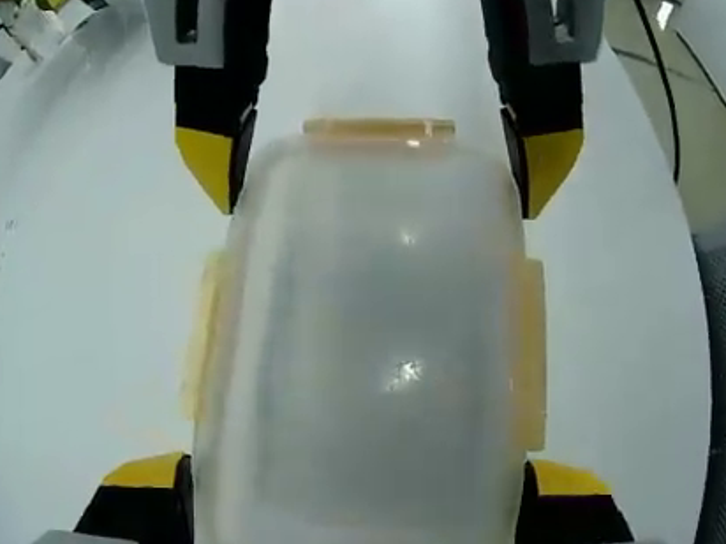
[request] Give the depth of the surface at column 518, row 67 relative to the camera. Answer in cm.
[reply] Depth: 8.0 cm.
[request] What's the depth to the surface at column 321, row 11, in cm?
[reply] I'd estimate 30.4 cm.
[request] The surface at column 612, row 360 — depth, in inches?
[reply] Approximately 6.6 in.
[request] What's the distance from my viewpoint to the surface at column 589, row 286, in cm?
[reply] Around 18.3 cm.
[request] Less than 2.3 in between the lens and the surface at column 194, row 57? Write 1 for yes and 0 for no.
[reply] 0
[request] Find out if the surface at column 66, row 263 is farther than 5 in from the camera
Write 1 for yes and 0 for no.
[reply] 1
